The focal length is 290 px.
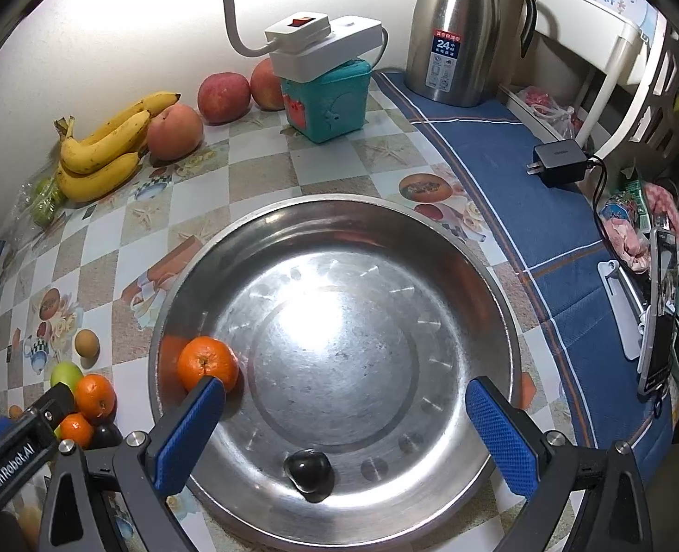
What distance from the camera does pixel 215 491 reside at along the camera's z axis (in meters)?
0.12

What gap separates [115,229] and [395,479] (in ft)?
1.16

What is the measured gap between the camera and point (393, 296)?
0.667 ft

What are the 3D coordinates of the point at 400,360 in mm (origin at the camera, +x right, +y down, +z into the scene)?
(41, 57, 182)

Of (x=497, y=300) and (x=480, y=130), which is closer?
(x=497, y=300)

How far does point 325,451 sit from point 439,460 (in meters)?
0.07

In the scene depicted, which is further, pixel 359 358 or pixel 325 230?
pixel 325 230

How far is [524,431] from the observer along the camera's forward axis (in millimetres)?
62

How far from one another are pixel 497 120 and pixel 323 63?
289mm

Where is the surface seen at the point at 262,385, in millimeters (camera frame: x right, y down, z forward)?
(-52, 72, 175)

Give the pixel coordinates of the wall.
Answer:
(127, 39)

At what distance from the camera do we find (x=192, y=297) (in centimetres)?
18.1

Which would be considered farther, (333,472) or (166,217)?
(166,217)

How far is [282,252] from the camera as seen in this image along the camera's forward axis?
0.704 ft

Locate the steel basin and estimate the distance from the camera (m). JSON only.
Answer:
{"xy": [326, 302], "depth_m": 0.202}

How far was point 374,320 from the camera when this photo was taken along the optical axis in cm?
19.6

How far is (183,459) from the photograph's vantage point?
0.208 ft

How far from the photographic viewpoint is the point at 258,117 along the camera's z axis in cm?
32.6

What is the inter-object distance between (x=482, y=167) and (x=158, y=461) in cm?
35.1
